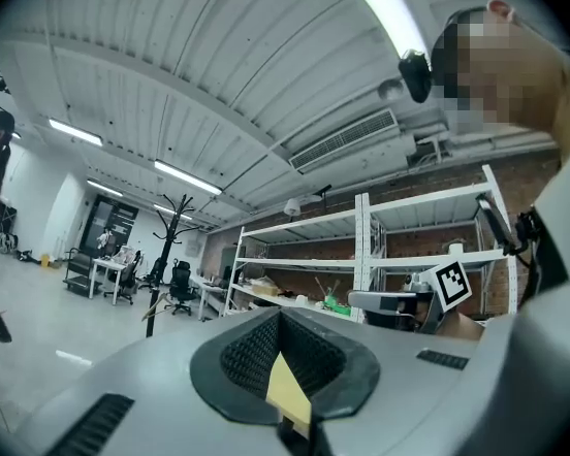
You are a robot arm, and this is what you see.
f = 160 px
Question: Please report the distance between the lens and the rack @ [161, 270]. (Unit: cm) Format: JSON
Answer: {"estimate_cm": 91}

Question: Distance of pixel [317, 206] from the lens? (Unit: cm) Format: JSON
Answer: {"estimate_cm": 248}

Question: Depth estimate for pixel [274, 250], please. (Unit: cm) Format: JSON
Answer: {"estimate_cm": 282}

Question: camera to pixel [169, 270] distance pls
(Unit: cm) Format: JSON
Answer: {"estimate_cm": 498}

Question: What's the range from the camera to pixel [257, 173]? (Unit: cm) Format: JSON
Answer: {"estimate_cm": 263}

